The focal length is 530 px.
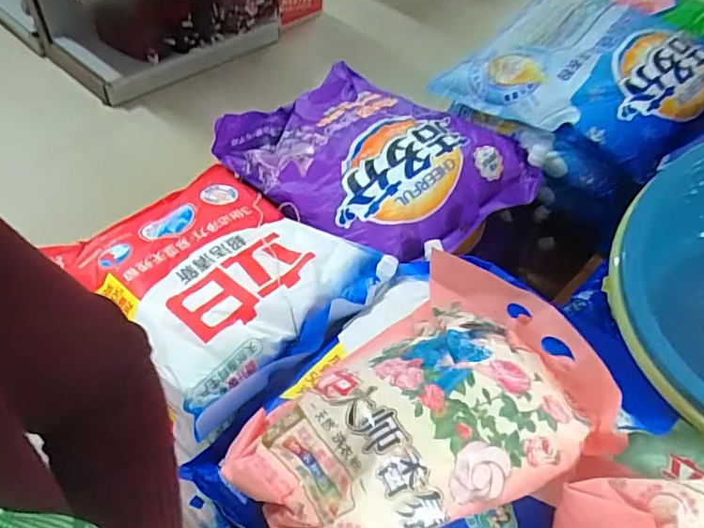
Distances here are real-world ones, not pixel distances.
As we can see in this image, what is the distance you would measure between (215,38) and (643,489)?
2386 mm

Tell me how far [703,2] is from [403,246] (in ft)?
2.390

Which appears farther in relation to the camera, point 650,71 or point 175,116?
point 175,116

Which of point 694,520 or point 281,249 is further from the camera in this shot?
point 281,249

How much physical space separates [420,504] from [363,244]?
0.433 meters

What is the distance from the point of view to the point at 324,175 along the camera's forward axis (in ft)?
2.736

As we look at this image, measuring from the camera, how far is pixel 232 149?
91.2cm

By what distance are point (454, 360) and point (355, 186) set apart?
0.407 metres

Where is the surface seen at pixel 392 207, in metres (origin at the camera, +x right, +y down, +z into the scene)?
(0.059, -0.083, 0.789)

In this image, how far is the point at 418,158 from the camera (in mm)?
828

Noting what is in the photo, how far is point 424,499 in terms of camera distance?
0.410 m

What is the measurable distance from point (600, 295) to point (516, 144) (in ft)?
0.937

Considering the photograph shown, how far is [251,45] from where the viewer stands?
241.3 centimetres

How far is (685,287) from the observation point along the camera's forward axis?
686 millimetres

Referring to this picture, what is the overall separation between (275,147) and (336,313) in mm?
376

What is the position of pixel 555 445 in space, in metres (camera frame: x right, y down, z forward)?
(0.173, 0.155, 0.441)

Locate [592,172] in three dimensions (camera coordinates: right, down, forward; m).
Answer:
(0.370, -0.140, 0.828)

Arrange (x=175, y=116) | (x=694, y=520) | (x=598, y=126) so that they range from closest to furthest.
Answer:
(x=694, y=520), (x=598, y=126), (x=175, y=116)

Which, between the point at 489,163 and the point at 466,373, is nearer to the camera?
the point at 466,373

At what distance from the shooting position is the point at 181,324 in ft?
2.141

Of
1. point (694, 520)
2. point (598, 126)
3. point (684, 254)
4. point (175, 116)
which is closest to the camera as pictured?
point (694, 520)

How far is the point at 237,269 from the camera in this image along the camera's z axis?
28.17 inches

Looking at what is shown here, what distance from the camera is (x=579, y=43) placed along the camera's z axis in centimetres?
88.8
